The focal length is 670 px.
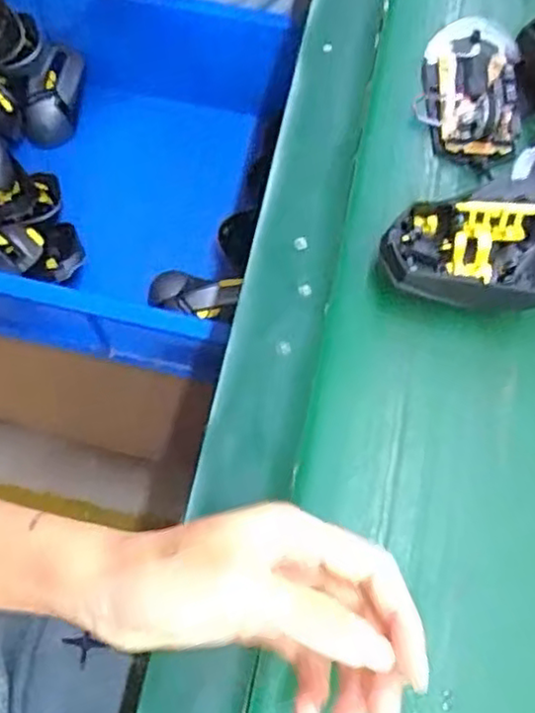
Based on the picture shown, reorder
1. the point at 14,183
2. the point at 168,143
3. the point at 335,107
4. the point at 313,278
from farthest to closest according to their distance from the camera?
the point at 168,143
the point at 14,183
the point at 335,107
the point at 313,278

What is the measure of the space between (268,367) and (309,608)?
14.6 cm

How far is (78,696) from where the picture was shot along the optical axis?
388mm

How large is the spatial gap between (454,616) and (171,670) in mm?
140

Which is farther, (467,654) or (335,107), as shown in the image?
(335,107)

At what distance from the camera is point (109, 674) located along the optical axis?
1.321ft

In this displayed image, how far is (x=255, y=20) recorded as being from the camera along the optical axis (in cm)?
75.5

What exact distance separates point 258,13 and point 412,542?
63.4cm

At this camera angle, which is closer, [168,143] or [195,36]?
[195,36]

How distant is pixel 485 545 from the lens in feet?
1.125

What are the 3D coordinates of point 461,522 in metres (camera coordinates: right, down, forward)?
(0.100, 0.086, 0.346)

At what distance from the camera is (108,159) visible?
0.863m

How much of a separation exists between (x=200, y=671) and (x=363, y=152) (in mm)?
315

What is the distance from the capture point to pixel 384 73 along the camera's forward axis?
45.2 centimetres

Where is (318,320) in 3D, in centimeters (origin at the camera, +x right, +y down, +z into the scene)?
(2.9, -2.0, 38.7)

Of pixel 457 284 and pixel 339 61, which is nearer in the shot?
pixel 457 284

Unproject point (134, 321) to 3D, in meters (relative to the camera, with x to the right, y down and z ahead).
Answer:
(-0.120, -0.031, 0.606)

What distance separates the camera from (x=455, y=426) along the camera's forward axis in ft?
1.191

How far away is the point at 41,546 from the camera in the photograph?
0.278m

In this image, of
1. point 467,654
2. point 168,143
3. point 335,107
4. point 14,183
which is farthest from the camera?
point 168,143

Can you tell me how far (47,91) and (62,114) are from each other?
3.4cm

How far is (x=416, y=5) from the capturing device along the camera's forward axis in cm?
47.5
